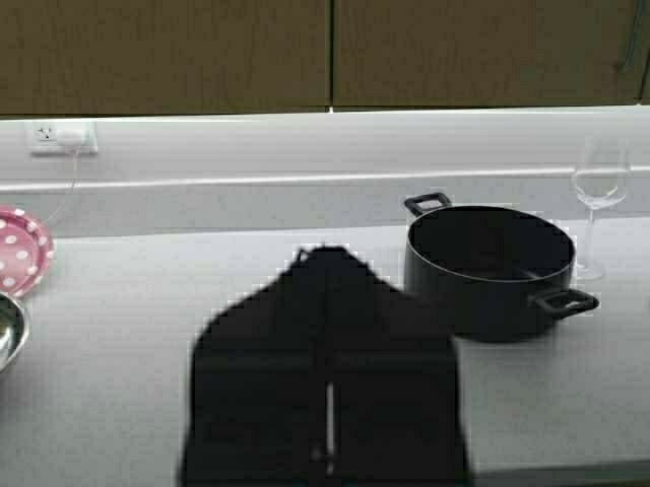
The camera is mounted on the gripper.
Of the spot at pixel <579, 309> and the spot at pixel <387, 185>, the more distant from the viewpoint is the spot at pixel <387, 185>.
From the lens, the spot at pixel <187, 340> is about 73.9 centimetres away.
Relative to the camera, the spot at pixel <358, 244> sits at a depth of 95.9 centimetres.
